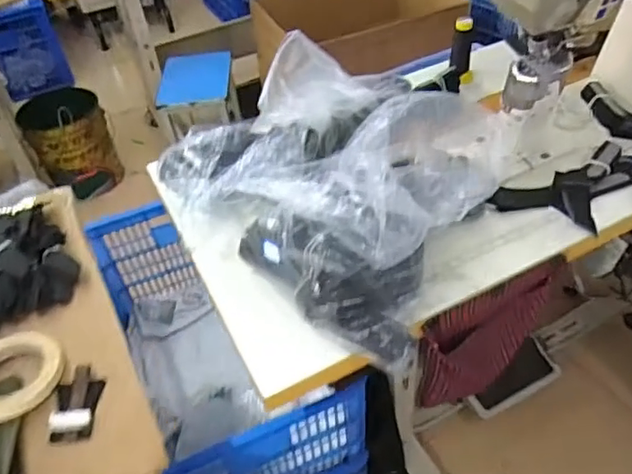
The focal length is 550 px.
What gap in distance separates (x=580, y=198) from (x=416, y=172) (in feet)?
0.951

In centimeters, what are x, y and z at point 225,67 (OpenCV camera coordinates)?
(-29.7, -55.6, 181.4)

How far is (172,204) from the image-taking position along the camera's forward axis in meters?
0.862

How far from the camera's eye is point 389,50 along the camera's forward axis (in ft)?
5.277

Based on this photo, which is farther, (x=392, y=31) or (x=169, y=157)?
(x=392, y=31)

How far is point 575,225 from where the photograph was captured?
0.814 metres

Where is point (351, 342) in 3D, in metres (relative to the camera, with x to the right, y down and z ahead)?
(0.044, 0.131, 0.687)

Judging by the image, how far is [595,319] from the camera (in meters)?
1.550

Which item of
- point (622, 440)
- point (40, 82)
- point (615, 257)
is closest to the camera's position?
point (615, 257)

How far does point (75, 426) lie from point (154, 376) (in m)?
0.560

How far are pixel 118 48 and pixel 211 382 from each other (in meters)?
2.063

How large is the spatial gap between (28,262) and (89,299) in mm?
94

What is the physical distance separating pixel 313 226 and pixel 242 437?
0.340 m

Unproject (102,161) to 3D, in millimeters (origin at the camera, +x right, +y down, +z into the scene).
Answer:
(-772, -274, 1998)

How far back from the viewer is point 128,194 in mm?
2003

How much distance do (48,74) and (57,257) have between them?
194.3 cm

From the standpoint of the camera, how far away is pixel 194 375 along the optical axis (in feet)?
3.897

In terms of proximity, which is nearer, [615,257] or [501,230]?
[501,230]

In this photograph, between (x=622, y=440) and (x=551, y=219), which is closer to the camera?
(x=551, y=219)

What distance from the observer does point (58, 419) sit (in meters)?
0.619

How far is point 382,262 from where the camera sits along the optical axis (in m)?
0.611

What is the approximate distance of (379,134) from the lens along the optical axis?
69.0 centimetres

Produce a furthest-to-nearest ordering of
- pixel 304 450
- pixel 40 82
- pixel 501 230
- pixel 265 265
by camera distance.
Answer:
pixel 40 82, pixel 304 450, pixel 501 230, pixel 265 265
